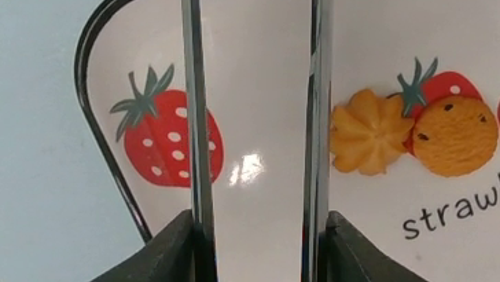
Question: how far is the strawberry tray located at (478, 4) off the gripper centerline, left or right?
Answer: 10.5cm to the right

Question: Depth estimate for the strawberry tray located at (478, 4), please.
Answer: roughly 25.7cm

